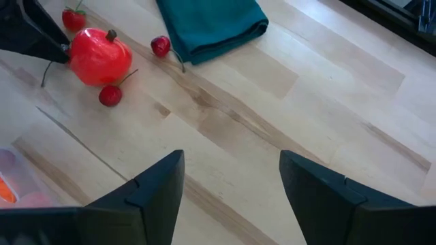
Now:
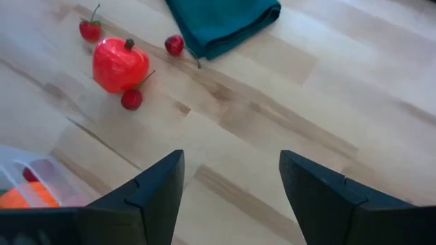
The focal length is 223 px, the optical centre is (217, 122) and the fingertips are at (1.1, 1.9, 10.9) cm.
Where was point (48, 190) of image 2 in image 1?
[6, 184]
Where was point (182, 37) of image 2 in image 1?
[169, 39]
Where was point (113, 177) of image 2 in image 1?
[84, 175]
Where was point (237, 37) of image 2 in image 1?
[224, 46]
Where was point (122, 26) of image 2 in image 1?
[111, 21]
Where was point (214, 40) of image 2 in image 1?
[202, 46]
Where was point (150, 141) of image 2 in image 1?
[126, 140]
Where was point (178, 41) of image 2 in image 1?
[164, 42]
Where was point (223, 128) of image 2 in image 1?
[202, 134]
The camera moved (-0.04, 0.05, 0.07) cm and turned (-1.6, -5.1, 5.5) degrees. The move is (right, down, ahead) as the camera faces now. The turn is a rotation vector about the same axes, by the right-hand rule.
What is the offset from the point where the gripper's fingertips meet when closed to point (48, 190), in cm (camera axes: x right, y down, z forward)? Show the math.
In image 1: (6, 184)
Lens distortion: small
Corrected for the turn = (6, 184) rotated by (1.6, 5.1, -5.5) degrees = (48, 190)
Shift in x = 48 - 48 = 0 px, too small to triangulate
Estimated depth ~ 22.0 cm
Right of the camera ~ -17.0 cm
Down from the camera ~ 6.8 cm
From the fingertips = (right, down, depth) - fingertips = (-17.0, 6.8, 22.0) - (1.1, 1.9, 10.9) = (-18.1, 4.9, 11.1) cm
If I closed now, would that point be between the fingertips? no
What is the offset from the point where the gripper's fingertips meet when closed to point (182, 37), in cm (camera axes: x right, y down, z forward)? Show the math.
In image 1: (169, 39)
Lens distortion: small
Corrected for the turn = (169, 39) rotated by (1.6, 5.1, -5.5) degrees = (181, 37)
Shift in x = 181 - 182 = -1 px, too small to triangulate
Estimated depth ~ 27.9 cm
Right of the camera = (x - centre x) * depth / focal length = (182 - 217) * 27.9 / 223 = -4.4 cm
Down from the camera = (y - centre y) * depth / focal length = (37 - 122) * 27.9 / 223 = -10.6 cm
From the fingertips = (right, down, depth) - fingertips = (-4.4, -10.6, 27.9) - (1.1, 1.9, 10.9) = (-5.5, -12.5, 17.0) cm
If I closed now, would that point be between the fingertips? no
